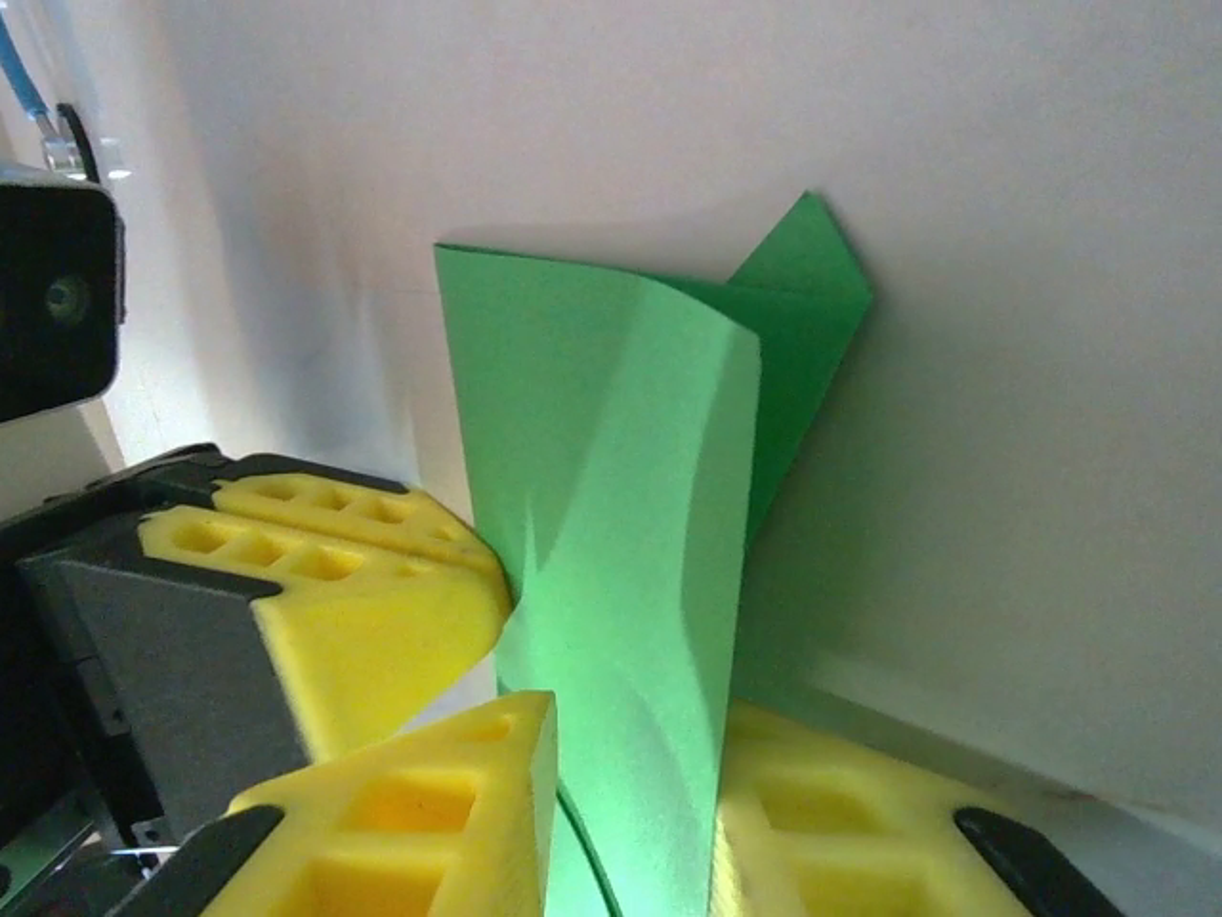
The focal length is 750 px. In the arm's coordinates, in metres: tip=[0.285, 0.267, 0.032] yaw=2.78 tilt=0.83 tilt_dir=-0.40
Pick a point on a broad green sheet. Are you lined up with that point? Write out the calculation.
Broad green sheet: pixel (625, 467)
Spot straight below the gripper: (657, 700)
Gap right in the image ≈ -0.011 m
Gap up in the image ≈ 0.028 m
Image right, in the arm's axes = (cos(yaw), sin(yaw)) = (cos(2.78), sin(2.78)) = (-0.935, 0.354)
Image up, in the arm's axes = (-sin(yaw), cos(yaw)) = (-0.354, -0.935)
Move = gap right × image right + gap up × image up = -0.011 × (-0.935, 0.354) + 0.028 × (-0.354, -0.935) = (0.000, -0.030) m
New position = tip + move = (0.285, 0.267) + (0.000, -0.030) = (0.285, 0.237) m
Length of the move = √(0.000² + (-0.030)²) = 0.030 m
Lined up (within 0.02 m)? 0.030 ≥ 0.02, so no
